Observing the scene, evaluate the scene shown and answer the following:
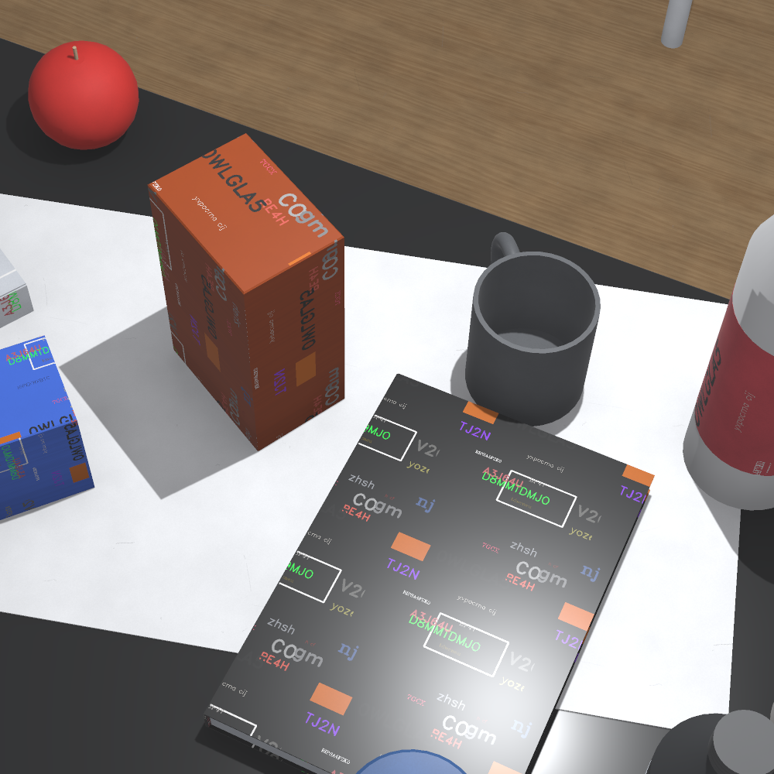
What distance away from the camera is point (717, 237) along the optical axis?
185.3 cm

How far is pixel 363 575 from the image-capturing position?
88.7cm

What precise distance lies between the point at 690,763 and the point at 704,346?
1.188 ft

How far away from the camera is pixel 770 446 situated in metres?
0.877

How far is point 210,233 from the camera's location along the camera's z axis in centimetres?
84.3

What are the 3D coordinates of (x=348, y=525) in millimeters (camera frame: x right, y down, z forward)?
(-22, 79, 904)

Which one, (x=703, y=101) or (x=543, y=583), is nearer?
(x=543, y=583)

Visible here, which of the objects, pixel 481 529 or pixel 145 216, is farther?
pixel 145 216

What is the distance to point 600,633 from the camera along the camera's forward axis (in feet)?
2.917

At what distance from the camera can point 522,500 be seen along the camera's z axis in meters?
0.916

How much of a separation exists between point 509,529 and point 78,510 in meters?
0.253

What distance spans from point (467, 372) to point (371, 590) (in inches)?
6.41

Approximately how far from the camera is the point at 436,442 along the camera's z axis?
937 mm

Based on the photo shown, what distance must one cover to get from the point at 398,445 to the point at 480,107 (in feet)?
3.615

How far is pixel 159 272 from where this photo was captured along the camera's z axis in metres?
1.026

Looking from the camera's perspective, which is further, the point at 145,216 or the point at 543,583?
the point at 145,216

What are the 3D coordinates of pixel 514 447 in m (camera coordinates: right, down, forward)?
(0.075, 0.036, 0.936)

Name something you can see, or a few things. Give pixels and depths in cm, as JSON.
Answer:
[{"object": "box", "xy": [252, 289], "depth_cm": 82.4}]
